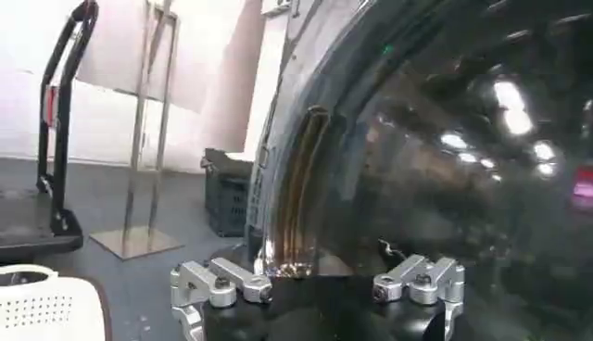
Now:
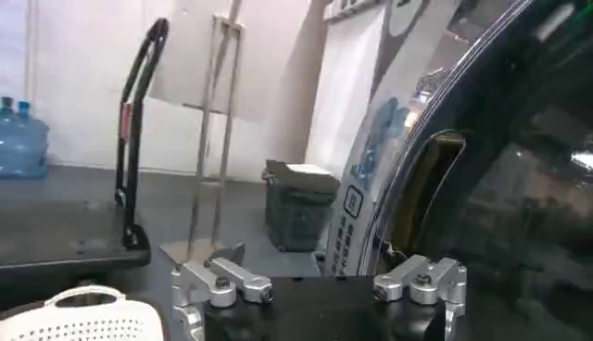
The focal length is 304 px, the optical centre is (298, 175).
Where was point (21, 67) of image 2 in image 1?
out of view
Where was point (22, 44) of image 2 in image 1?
out of view
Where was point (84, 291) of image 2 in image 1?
[11, 270]
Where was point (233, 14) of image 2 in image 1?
[167, 1]
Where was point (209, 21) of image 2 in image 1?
[142, 6]
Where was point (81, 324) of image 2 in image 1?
[8, 303]
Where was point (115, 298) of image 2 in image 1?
[46, 276]
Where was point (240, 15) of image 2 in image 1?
[174, 2]
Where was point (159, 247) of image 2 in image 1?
[91, 236]
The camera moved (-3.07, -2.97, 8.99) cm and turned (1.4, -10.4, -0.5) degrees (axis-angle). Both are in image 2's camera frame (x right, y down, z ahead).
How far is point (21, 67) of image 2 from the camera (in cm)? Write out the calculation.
In image 1: out of view, so can't triangulate
Estimated depth ≈ 230.3 cm
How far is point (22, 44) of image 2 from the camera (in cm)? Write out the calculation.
In image 1: out of view, so can't triangulate
Estimated depth ≈ 228.5 cm
